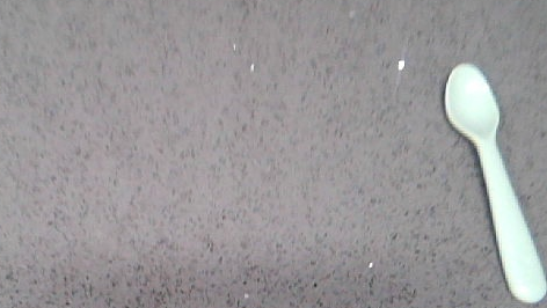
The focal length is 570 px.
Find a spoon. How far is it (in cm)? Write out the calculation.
Location: (473, 114)
Edge pixels: (459, 65), (527, 302)
Size in pixels = √((527 − 459)² + (302 − 65)²) = 247 px
Physical size ≈ 15.8 cm
Distance from the camera = focal length × physical size / size in pixels = 570 × 15.8 / 247 = 36.5 cm
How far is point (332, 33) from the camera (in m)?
0.41
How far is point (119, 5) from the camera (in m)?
0.41
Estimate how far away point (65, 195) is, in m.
0.35
